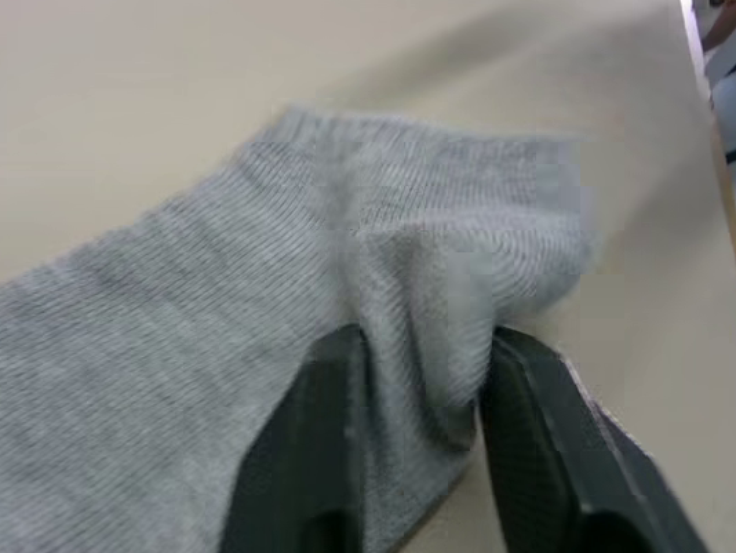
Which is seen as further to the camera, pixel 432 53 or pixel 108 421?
pixel 432 53

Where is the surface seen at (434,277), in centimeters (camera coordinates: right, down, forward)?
(1.1, 0.0, 8.7)

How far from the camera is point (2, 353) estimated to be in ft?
0.29

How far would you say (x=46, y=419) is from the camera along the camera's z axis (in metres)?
0.08

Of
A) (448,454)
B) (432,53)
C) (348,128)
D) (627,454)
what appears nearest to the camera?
(627,454)

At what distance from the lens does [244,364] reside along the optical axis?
95 mm

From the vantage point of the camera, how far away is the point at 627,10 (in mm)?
218

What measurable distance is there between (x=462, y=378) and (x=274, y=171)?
63 mm

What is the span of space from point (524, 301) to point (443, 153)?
0.153 ft

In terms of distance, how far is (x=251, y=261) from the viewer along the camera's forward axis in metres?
0.11

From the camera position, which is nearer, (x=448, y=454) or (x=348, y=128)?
(x=448, y=454)

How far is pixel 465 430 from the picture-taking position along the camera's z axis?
0.09 m

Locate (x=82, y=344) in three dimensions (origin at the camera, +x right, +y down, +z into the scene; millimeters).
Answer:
(-49, 12, 91)

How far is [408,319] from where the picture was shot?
91 millimetres

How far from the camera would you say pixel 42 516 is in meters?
0.08

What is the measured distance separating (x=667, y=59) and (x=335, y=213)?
0.536 feet

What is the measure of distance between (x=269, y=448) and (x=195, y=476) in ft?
0.08

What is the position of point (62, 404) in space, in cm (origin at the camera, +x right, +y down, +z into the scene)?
(-4.9, 2.1, 8.5)

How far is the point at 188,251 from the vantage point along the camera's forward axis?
0.10 m

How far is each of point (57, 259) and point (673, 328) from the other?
134mm

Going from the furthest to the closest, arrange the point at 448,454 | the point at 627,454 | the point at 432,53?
the point at 432,53 > the point at 448,454 > the point at 627,454

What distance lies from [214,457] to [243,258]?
1.51 inches

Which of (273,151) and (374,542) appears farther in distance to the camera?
(273,151)
